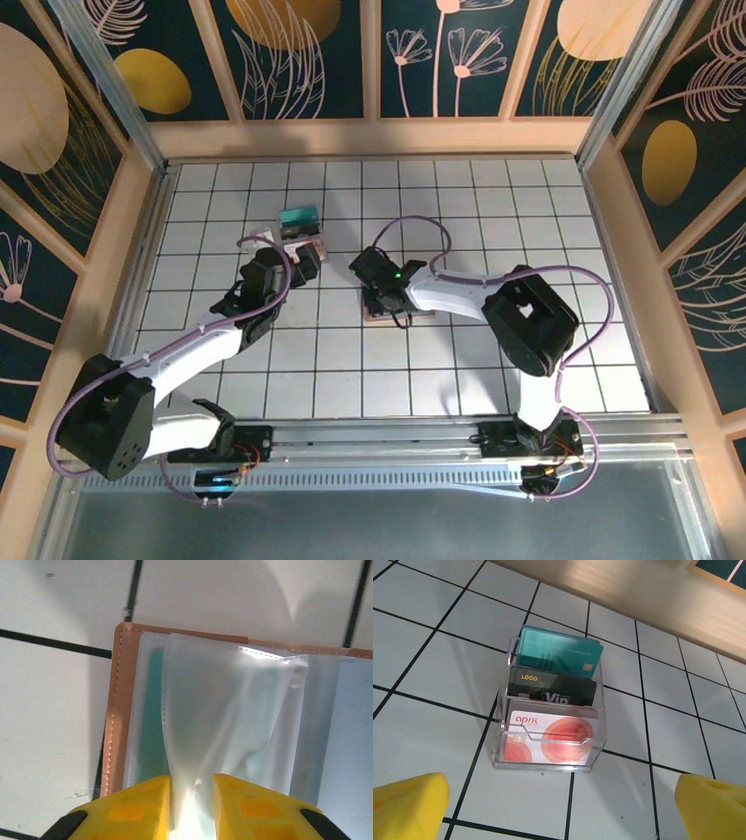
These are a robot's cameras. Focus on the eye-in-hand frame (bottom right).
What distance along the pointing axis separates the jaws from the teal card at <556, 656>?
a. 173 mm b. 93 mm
a.
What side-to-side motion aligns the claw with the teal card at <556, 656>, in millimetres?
4 mm left
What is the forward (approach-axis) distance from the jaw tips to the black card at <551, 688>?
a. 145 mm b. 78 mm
a.
